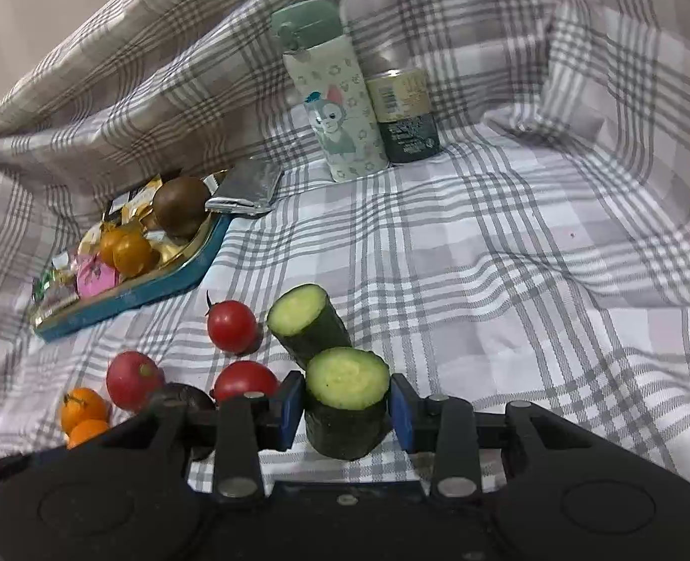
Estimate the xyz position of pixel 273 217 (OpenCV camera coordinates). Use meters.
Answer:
(-0.067, -0.059, 0.348)

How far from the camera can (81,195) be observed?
468 mm

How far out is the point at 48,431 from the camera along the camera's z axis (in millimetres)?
221

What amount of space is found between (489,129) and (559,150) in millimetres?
89

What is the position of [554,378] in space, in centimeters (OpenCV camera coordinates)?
(9.9, 4.6, 15.3)

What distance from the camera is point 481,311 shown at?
0.20 m

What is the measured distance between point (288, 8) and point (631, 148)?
306 millimetres

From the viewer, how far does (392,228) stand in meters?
0.28

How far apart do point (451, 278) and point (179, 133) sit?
385 mm

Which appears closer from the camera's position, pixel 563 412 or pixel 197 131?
pixel 563 412

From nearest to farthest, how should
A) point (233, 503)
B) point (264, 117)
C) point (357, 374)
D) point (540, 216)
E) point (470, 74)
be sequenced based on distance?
point (233, 503)
point (357, 374)
point (540, 216)
point (470, 74)
point (264, 117)

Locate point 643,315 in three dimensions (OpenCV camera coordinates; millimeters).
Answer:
(145, 16, 140)

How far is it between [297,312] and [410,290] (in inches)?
2.91

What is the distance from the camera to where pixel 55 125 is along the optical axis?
398 mm

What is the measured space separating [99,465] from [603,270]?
0.24 meters

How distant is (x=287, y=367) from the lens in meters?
0.21

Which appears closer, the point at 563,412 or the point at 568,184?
the point at 563,412

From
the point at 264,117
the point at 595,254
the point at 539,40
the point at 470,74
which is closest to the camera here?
the point at 595,254

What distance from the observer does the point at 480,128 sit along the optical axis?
0.36 meters

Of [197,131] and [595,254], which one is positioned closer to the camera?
[595,254]

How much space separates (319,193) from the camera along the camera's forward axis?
1.175 feet

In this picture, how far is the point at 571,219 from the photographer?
225 millimetres

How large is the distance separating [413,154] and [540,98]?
14.0 centimetres
